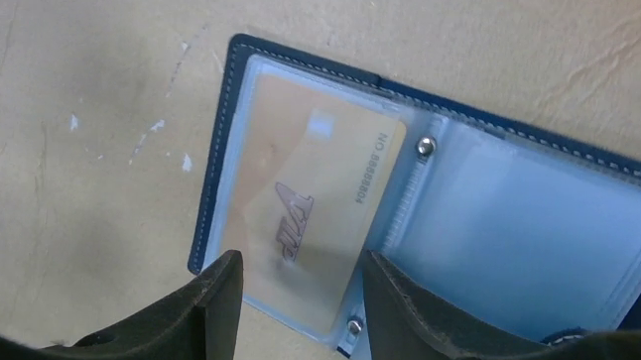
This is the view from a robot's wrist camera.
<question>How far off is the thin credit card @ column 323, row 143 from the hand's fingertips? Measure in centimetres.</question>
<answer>Estimated at 4.1 centimetres.</answer>
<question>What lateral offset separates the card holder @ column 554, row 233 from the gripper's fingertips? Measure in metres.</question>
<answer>About 0.073 metres to the right, I think.</answer>
